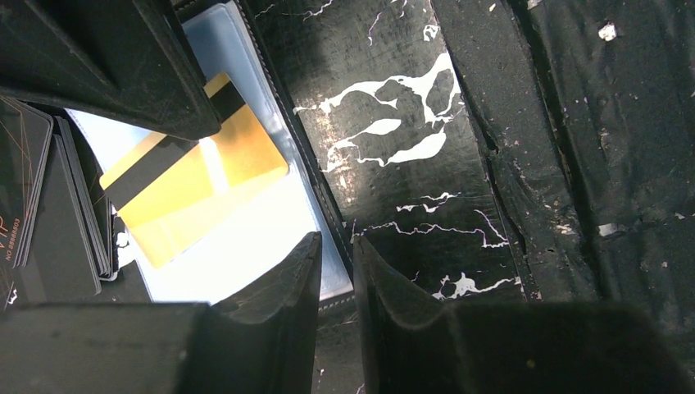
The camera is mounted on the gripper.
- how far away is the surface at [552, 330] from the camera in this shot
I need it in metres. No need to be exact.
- The surface at [552, 330] is at a depth of 0.03 metres.
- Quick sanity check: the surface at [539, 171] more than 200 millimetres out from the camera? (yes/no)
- No
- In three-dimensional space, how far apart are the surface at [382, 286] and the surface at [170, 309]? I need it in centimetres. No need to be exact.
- The Euclidean distance from the surface at [382, 286] to the surface at [170, 309] measures 6 centimetres.
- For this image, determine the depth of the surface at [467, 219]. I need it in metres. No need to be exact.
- The depth of the surface at [467, 219] is 0.15 metres.
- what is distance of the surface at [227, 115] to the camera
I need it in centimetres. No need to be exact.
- The surface at [227, 115] lies at roughly 16 centimetres from the camera.
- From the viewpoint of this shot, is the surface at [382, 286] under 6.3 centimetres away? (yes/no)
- No
